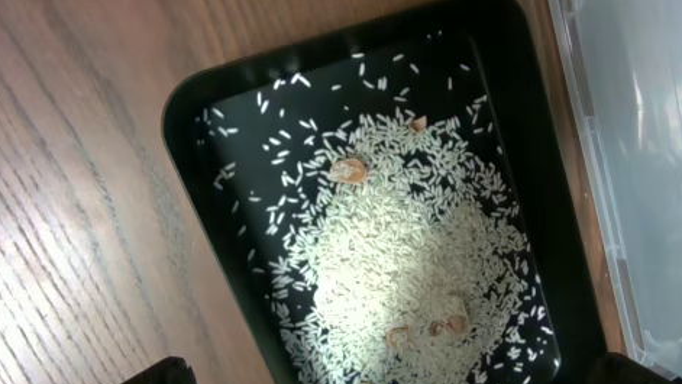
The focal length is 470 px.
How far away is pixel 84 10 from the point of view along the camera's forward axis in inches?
9.27

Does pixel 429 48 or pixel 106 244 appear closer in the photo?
pixel 106 244

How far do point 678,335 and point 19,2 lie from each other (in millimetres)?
464

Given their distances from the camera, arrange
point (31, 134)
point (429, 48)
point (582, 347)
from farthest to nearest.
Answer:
point (582, 347), point (429, 48), point (31, 134)

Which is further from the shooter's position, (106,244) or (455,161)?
(455,161)

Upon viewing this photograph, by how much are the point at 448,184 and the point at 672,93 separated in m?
0.183

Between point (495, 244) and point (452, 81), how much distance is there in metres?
0.106

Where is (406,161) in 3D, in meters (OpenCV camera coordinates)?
(0.039, -0.018, 0.275)

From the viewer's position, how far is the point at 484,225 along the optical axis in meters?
0.291

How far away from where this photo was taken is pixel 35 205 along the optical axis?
0.239 meters

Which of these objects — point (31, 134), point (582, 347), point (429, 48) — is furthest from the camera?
point (582, 347)

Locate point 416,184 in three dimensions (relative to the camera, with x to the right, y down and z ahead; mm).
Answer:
(45, -4, 277)

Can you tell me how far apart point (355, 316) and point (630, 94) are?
0.236 metres

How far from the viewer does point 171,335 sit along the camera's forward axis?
10.15 inches

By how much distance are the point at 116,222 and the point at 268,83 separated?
10.4cm

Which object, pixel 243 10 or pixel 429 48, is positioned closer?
pixel 243 10

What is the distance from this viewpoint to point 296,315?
0.269 m

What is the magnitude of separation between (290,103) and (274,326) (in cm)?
12.4

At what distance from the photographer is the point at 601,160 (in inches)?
12.00

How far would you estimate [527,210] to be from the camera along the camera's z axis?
293 millimetres

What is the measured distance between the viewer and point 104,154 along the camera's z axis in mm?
243

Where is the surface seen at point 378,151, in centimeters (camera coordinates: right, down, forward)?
(2.2, -2.3, 27.0)

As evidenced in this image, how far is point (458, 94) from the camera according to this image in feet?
0.915
